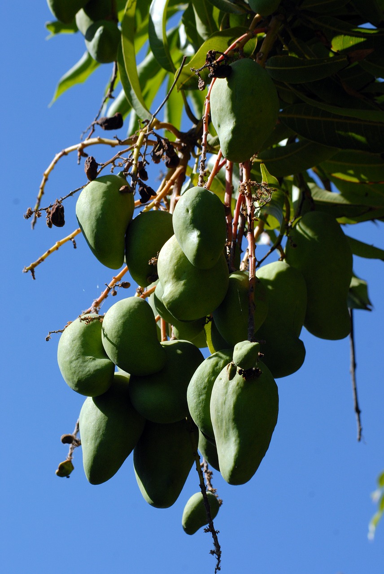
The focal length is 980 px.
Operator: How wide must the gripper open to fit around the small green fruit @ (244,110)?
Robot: Roughly 5.9 cm.
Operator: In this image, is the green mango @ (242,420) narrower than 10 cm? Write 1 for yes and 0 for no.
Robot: 1
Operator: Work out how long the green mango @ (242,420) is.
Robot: Roughly 10.0 cm.
